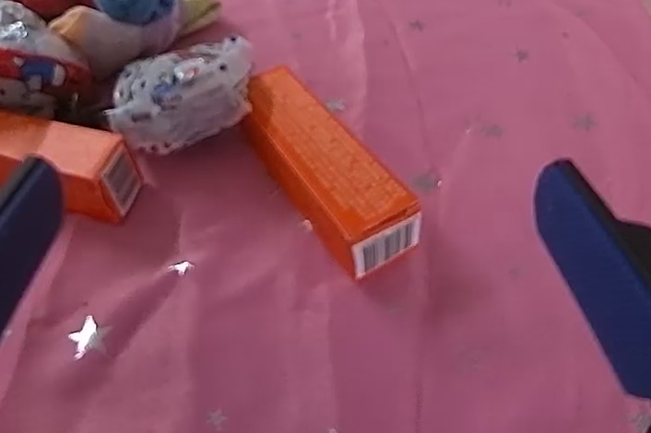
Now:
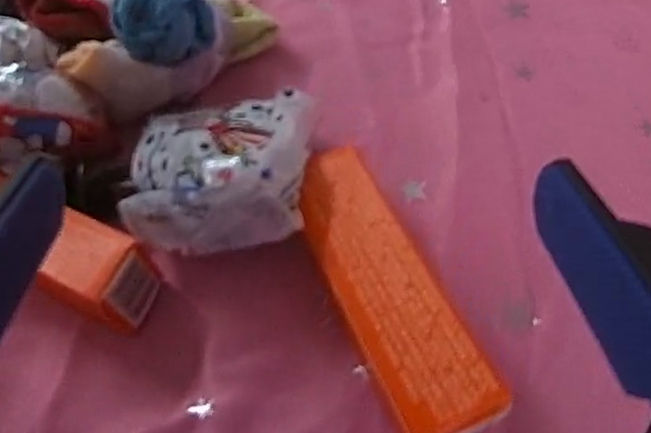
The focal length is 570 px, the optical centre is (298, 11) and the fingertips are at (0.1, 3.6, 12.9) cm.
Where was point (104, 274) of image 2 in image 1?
[99, 162]
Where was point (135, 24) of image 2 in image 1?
out of view
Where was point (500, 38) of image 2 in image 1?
[397, 4]
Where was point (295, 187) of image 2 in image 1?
[244, 85]
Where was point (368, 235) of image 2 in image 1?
[299, 115]
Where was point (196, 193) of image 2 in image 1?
[171, 92]
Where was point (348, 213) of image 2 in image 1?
[283, 103]
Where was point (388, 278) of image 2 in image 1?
[317, 138]
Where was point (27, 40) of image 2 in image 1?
[22, 14]
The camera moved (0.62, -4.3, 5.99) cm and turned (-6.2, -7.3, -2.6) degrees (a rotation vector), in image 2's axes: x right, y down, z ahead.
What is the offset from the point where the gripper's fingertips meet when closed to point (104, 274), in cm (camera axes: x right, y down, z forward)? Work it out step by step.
In image 1: (99, 162)
Lens distortion: too large to triangulate
Depth ≈ 13.8 cm
Right of the camera ≈ -5.3 cm
Down from the camera ≈ 7.2 cm
Offset = (right, down, depth) - fingertips = (-5.3, 7.2, 13.8) - (0.1, 3.6, 12.9) = (-5.4, 3.6, 0.9) cm
Between the fingers? no
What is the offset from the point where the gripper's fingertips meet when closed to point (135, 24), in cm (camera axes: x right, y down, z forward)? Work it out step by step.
In image 1: out of view, so can't triangulate
Depth ≈ 18.7 cm
Right of the camera ≈ -5.5 cm
Down from the camera ≈ 0.4 cm
Offset = (right, down, depth) - fingertips = (-5.5, 0.4, 18.7) - (0.1, 3.6, 12.9) = (-5.6, -3.2, 5.8) cm
Between the fingers? no
